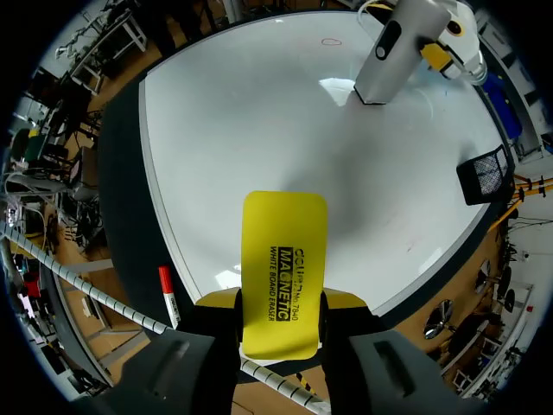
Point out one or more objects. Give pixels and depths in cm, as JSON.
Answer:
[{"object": "eraser", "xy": [284, 260], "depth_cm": 9.1}]

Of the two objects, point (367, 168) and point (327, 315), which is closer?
point (327, 315)

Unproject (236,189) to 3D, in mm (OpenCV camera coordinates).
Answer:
(-51, -25, 203)

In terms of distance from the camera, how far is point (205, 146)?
8.20 inches

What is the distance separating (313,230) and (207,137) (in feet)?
0.633

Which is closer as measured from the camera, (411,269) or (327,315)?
(327,315)

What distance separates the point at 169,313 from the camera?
0.624 feet

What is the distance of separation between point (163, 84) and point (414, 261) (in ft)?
1.649

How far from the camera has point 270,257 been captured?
91 mm

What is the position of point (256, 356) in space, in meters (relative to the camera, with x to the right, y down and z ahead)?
(-0.015, 0.088, 0.084)

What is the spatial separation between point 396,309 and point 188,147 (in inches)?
14.10

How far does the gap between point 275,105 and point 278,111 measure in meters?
0.010

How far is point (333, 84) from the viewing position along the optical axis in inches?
8.24

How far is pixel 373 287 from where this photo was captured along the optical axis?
19.0 centimetres

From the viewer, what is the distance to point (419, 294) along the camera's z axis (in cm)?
18.8

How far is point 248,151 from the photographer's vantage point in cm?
20.5

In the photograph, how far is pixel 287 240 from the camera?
0.302 feet

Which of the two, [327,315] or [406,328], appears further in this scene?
[406,328]
